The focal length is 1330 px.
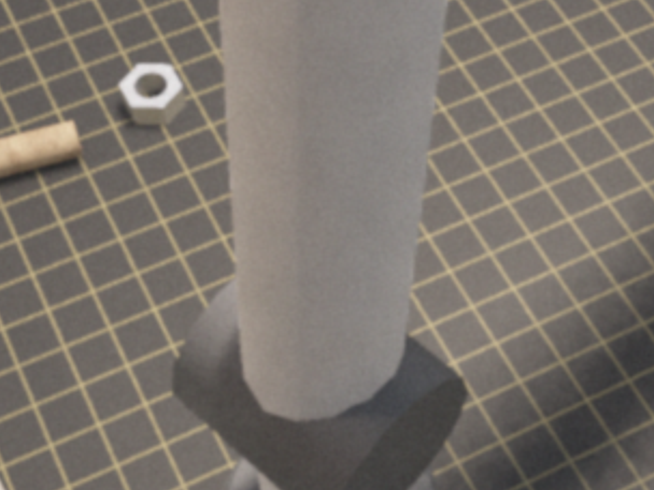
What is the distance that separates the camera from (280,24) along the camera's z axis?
1.320ft

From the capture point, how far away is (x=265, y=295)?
524mm

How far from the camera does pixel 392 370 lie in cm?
58.5

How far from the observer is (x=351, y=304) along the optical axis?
517mm

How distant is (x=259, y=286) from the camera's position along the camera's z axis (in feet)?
1.712

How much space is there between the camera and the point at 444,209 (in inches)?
35.87

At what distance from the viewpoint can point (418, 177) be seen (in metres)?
0.483
